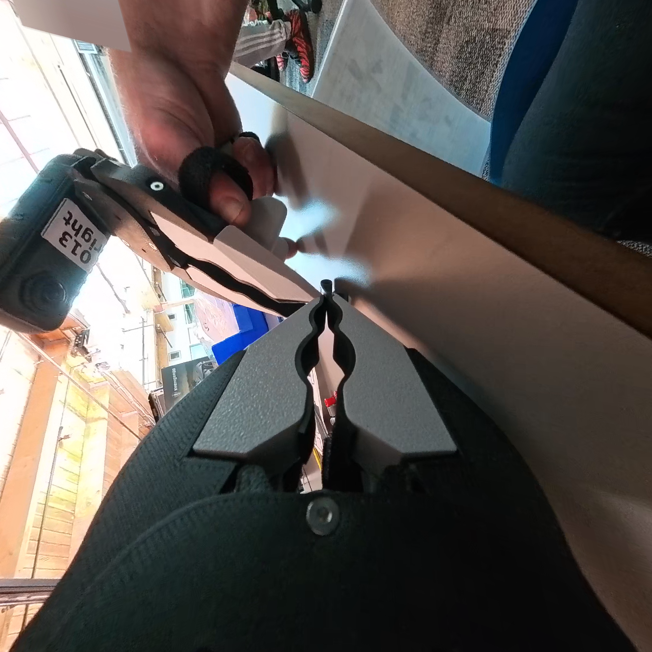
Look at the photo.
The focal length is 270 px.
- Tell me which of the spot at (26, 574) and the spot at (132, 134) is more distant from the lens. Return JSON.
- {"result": "spot at (26, 574)"}
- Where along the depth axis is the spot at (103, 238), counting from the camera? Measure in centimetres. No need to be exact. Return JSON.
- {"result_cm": 19}
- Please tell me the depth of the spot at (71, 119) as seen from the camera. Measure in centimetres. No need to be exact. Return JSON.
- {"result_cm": 437}
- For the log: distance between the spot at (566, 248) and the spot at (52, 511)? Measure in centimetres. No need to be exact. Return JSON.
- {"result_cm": 538}
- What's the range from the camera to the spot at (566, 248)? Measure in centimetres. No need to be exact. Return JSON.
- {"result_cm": 6}
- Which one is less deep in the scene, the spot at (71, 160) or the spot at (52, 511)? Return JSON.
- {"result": "spot at (71, 160)"}
